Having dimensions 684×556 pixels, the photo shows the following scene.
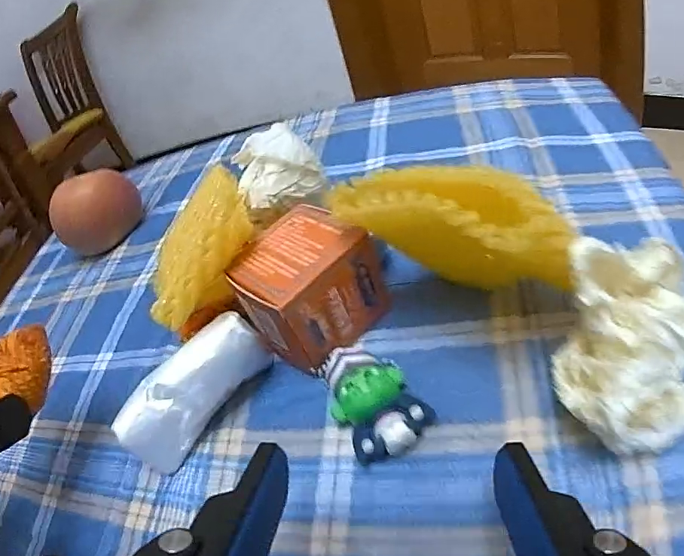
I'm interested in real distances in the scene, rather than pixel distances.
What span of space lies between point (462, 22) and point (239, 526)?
5.620 ft

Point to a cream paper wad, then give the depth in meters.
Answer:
(635, 355), 0.111 meters

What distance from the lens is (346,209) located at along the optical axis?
0.519ft

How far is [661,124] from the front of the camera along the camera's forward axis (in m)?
1.24

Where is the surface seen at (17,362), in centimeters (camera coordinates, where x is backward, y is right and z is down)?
(-15.6, -13.6, 3.0)

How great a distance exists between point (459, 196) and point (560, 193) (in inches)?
5.07

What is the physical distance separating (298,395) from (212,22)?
159.8 cm

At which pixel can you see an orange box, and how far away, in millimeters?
(311, 287), 165 millimeters

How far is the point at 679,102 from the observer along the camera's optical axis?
1.16 metres

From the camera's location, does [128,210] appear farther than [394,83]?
No

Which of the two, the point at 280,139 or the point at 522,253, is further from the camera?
the point at 280,139

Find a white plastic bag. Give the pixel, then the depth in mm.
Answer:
(194, 396), 169 mm

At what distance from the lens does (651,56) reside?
110.3 cm

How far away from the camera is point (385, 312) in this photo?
201 millimetres

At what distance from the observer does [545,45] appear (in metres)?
1.39

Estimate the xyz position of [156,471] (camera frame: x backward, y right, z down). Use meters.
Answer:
(-0.174, -0.081, 0.080)

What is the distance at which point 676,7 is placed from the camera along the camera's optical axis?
3.134ft

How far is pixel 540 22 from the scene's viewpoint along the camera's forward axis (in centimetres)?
133.8

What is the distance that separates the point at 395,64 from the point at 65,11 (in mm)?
1301

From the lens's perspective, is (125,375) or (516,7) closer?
(125,375)
